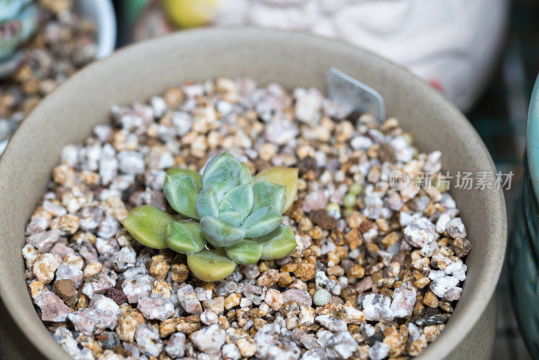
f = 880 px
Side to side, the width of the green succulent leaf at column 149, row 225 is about 0.010 meters.
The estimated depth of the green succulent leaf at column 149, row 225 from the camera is 0.218 meters.
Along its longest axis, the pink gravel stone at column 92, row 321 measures 0.011 meters.
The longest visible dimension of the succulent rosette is 0.041 meters.
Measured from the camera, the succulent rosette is 0.213 meters away.
